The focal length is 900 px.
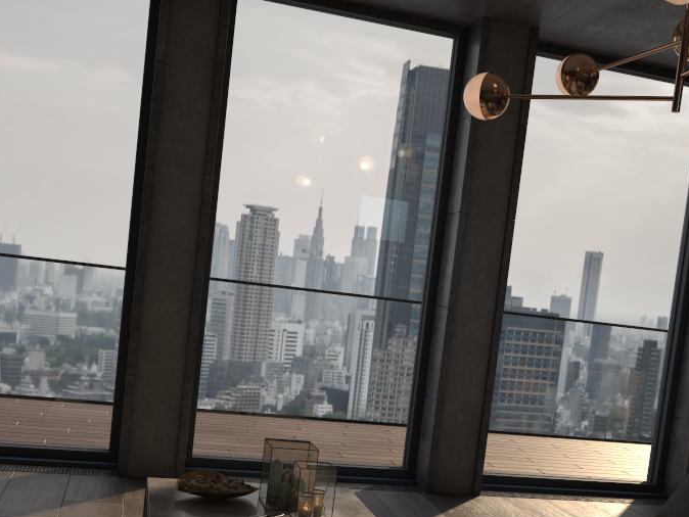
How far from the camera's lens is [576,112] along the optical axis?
6217 millimetres

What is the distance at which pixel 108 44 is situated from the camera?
18.2ft

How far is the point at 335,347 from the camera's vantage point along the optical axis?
5.84 m

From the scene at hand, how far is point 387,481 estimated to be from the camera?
5.79 meters

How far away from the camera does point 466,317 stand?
5755mm

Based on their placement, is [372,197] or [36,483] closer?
[36,483]

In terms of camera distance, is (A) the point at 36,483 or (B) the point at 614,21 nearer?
(A) the point at 36,483

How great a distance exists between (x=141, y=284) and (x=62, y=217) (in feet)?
2.15

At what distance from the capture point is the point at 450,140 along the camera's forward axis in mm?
5974

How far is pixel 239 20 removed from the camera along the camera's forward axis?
18.8 feet

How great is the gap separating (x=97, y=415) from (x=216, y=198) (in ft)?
4.94

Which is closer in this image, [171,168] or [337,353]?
[171,168]

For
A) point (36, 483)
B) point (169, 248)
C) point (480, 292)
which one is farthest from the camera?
point (480, 292)

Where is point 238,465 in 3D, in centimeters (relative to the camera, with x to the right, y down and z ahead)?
(-67, 131, 566)

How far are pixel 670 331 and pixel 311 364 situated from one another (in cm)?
263

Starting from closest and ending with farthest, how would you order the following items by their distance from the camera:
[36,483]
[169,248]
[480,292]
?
[36,483] < [169,248] < [480,292]

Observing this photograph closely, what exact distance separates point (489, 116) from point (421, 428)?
8.83 ft

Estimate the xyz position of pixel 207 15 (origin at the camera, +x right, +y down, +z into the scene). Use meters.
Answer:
(-0.78, -1.37, 5.41)

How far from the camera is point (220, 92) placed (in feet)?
17.7

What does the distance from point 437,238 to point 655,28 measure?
71.7 inches

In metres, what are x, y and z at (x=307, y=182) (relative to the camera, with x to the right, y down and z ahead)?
(-0.23, -0.47, 5.80)

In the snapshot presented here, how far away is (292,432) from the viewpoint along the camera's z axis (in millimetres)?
5773

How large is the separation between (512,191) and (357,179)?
3.26 feet
